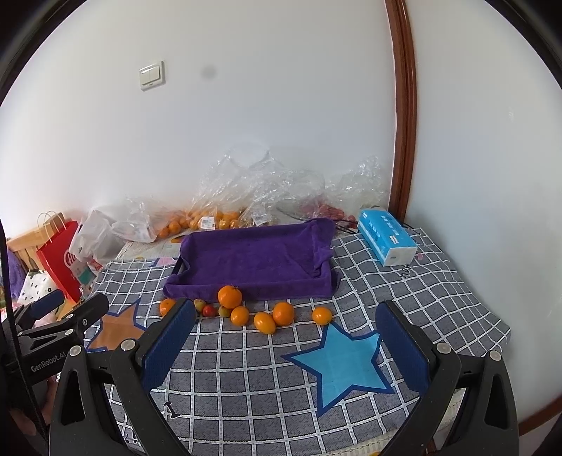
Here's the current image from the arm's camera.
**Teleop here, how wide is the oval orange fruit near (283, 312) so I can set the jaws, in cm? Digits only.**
3.6

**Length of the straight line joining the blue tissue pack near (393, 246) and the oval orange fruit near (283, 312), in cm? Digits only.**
26.3

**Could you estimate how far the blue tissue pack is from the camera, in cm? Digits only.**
41.5

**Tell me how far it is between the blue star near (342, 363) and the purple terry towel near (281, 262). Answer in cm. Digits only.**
26.2

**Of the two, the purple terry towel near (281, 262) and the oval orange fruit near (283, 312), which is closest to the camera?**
oval orange fruit

